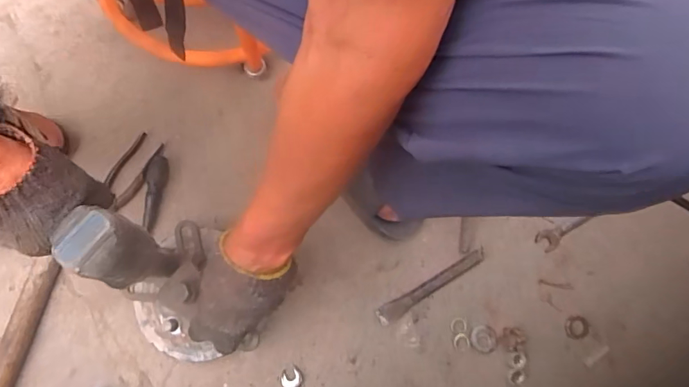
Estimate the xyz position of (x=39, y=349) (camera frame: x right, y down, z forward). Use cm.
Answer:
(-40.6, 20.7, 58.4)

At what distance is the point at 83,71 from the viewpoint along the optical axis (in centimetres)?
66.9

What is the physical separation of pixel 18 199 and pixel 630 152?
1.319 ft

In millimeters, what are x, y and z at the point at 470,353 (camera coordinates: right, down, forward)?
(165, 211, 611)

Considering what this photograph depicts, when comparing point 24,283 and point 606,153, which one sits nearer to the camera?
point 606,153

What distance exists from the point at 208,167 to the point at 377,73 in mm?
459

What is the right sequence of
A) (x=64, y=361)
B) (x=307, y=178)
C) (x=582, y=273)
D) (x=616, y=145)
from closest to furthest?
(x=616, y=145) → (x=307, y=178) → (x=64, y=361) → (x=582, y=273)

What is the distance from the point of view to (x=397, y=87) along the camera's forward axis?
257 mm

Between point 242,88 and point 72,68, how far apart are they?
0.859 feet

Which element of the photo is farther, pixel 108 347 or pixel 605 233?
pixel 605 233

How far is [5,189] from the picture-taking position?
0.332 metres

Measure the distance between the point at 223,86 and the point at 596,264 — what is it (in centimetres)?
59.5

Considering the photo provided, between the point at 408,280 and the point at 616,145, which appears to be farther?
the point at 408,280

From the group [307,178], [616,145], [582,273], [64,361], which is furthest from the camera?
[582,273]

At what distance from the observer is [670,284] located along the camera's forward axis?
65.2 cm

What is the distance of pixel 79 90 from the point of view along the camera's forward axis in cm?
66.3

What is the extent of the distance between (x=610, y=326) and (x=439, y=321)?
0.230m

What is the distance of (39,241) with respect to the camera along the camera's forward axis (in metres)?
0.363

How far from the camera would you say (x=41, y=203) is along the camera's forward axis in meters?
0.354

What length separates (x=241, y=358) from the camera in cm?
59.6

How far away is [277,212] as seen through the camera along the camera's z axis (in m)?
0.356

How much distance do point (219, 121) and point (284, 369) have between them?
36.3 cm

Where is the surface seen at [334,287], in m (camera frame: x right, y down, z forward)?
(-0.014, 0.129, 0.627)
